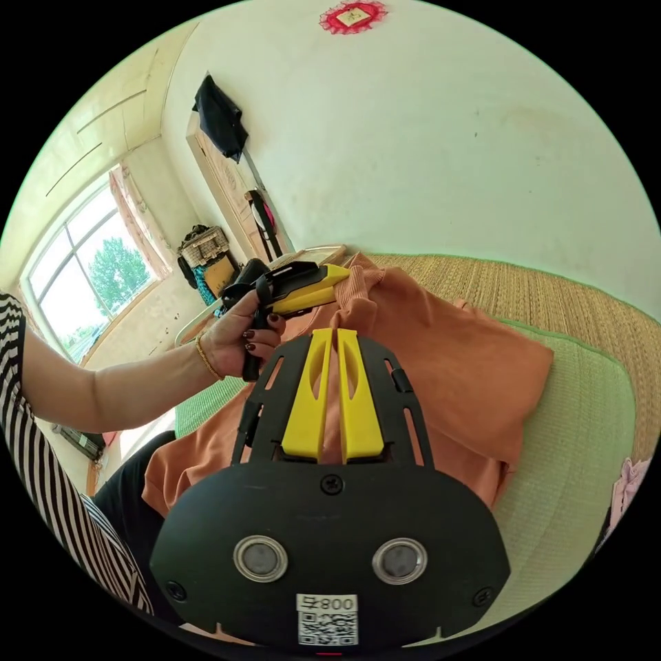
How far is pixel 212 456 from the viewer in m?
0.361

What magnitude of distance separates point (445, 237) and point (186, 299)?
12.226 feet

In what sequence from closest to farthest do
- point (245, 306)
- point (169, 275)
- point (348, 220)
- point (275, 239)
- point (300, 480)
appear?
point (300, 480) → point (245, 306) → point (348, 220) → point (275, 239) → point (169, 275)

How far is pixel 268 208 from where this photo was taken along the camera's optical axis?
1.196 m

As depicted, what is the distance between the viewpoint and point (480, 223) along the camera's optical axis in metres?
0.488

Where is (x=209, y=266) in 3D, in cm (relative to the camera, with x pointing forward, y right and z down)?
(223.9, -169.1, -95.0)

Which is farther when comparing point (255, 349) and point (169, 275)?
point (169, 275)

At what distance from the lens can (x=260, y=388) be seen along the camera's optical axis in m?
0.080

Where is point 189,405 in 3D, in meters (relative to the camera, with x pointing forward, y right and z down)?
(0.565, -0.526, 0.251)

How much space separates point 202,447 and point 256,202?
1.489m

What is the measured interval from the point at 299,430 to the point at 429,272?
28.60 inches

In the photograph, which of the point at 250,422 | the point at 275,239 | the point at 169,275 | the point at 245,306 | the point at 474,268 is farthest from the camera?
the point at 169,275

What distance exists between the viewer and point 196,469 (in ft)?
1.042

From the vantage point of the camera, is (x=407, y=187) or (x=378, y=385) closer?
(x=378, y=385)

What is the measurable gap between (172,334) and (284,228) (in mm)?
3006

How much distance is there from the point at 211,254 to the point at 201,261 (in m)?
0.162

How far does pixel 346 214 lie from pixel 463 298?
70.6 centimetres

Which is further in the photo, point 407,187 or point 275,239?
point 275,239

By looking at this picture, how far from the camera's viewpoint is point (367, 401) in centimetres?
7.7

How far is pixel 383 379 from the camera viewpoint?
85 millimetres

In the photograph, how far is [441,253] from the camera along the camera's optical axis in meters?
0.689

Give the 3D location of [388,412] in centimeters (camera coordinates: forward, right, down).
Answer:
(7.1, 2.2, 3.0)

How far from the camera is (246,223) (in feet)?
5.861
